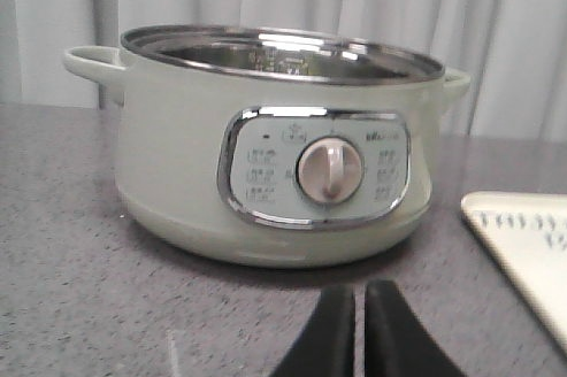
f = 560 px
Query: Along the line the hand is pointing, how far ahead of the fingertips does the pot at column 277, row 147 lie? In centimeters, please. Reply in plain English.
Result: Still 21.2 cm.
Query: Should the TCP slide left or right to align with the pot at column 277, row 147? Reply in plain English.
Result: Easy: left.
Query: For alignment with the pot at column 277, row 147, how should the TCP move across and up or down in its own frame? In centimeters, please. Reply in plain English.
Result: The gripper should go 4.2 cm to the left and 3.3 cm down.
